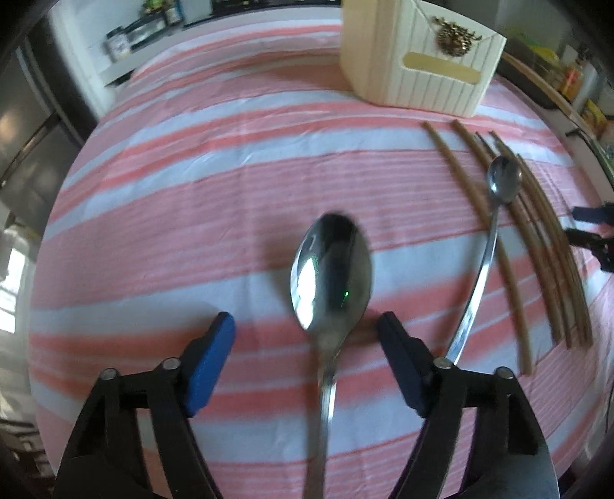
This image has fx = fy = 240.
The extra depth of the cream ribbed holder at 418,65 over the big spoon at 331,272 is 2.9 cm.
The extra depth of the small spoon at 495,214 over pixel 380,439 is 4.9 cm.
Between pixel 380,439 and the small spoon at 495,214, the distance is 17.5 cm.
